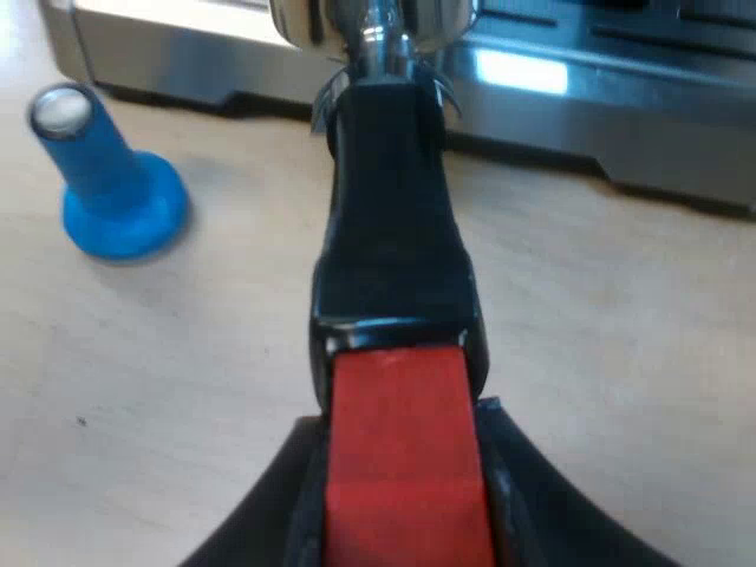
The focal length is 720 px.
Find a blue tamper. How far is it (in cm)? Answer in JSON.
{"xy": [124, 197], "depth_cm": 28.1}
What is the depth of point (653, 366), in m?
0.291
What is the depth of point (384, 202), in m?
0.126
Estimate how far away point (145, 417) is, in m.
0.283
